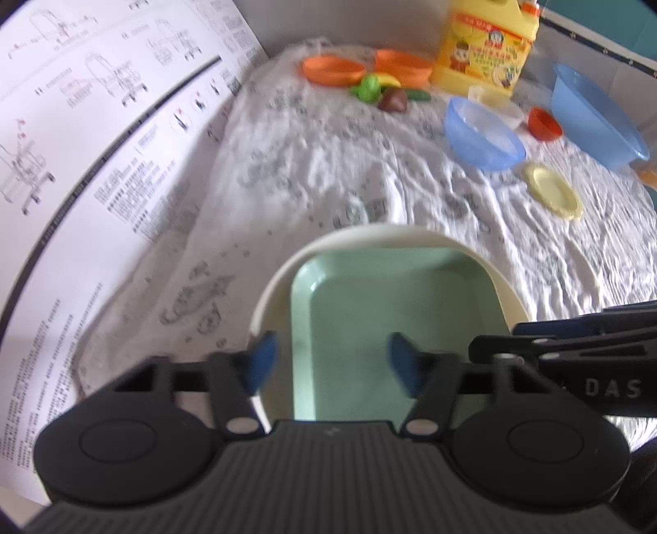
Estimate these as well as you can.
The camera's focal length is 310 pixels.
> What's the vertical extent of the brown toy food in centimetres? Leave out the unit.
2.1
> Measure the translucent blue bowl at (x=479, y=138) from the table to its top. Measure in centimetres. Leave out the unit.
5.2
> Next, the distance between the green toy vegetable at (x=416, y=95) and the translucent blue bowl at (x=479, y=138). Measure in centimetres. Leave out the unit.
16.7
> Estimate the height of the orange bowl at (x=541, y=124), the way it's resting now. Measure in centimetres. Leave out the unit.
2.8
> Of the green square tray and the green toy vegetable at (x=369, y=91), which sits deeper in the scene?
green toy vegetable
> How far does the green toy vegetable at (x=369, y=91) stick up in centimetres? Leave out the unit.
2.9
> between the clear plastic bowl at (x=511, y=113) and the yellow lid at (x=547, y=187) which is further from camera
clear plastic bowl
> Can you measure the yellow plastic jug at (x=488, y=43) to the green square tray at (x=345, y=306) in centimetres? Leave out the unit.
46.0
